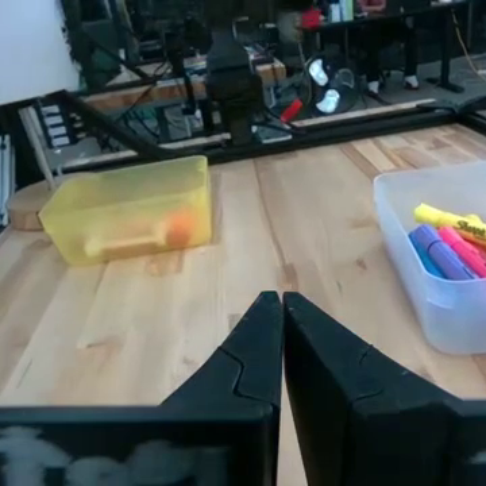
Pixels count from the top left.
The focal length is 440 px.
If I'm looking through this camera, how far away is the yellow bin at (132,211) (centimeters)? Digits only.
47.7
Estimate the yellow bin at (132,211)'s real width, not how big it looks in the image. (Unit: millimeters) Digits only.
186
